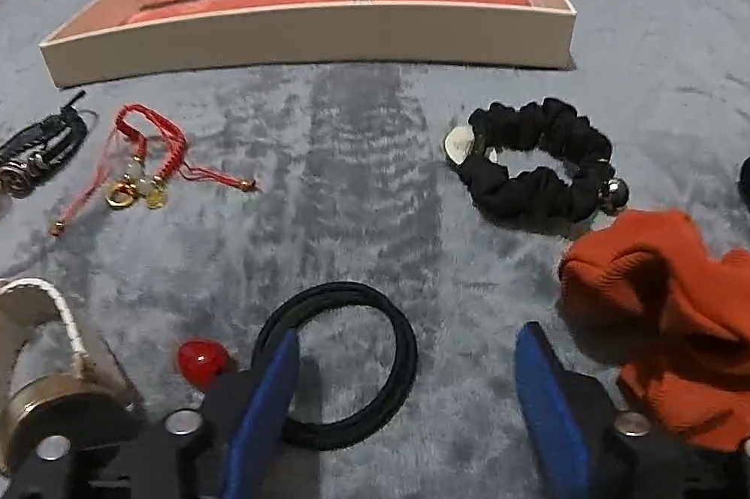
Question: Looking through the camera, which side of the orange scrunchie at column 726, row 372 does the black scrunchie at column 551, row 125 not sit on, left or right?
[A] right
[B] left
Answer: A

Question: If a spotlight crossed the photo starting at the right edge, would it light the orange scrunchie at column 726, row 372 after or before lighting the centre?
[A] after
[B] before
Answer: B

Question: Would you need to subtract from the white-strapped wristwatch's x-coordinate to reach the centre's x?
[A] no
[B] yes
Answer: A

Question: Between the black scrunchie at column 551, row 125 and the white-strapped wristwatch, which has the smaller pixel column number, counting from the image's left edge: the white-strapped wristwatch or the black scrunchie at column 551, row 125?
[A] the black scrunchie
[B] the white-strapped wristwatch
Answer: B

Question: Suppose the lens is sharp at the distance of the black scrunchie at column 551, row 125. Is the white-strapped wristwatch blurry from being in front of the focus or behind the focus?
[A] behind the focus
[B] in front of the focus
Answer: B

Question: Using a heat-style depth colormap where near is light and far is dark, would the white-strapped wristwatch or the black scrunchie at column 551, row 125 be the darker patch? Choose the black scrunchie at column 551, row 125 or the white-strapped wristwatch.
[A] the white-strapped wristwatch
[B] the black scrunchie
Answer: B

